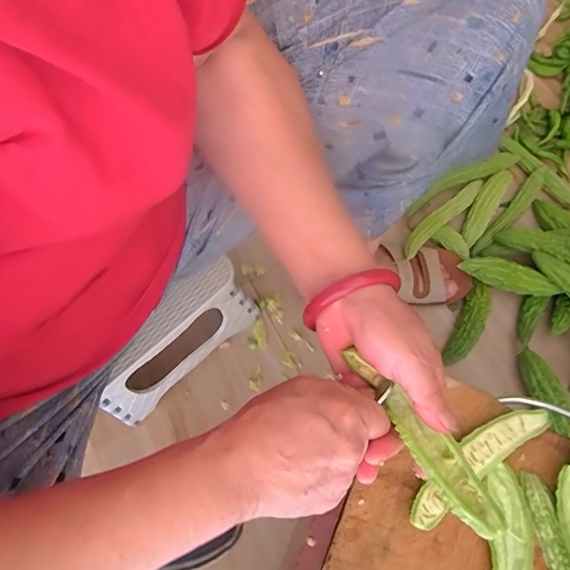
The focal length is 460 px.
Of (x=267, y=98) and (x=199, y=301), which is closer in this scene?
(x=267, y=98)

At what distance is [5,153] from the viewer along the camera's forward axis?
203 millimetres

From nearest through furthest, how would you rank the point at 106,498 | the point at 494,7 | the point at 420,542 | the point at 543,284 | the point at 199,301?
the point at 106,498, the point at 494,7, the point at 420,542, the point at 199,301, the point at 543,284

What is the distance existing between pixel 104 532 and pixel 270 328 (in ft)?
1.540

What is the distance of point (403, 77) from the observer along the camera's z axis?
0.344 metres

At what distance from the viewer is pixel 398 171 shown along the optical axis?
1.347 feet

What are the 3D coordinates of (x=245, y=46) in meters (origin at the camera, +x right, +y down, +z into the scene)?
(-0.027, -0.162, 0.315)

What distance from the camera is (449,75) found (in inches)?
13.46

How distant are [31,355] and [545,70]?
92.1cm

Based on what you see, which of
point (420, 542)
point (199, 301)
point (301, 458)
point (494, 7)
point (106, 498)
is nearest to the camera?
point (106, 498)

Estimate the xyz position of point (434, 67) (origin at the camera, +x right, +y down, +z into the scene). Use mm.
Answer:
(110, -159, 339)

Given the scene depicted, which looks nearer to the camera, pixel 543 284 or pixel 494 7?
pixel 494 7

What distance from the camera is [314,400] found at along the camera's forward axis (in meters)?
0.284

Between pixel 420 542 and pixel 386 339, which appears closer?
pixel 386 339

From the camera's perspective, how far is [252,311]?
65.7 cm

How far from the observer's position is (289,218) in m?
0.325

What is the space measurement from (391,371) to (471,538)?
19.6 centimetres

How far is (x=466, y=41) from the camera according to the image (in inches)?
12.99

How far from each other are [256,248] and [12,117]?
51.7cm

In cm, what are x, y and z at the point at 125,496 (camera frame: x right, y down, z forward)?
(-8.5, 11.3, 24.8)

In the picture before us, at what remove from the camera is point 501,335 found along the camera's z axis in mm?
672

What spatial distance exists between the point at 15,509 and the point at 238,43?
12.07 inches

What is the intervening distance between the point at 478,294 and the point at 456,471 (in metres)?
0.420
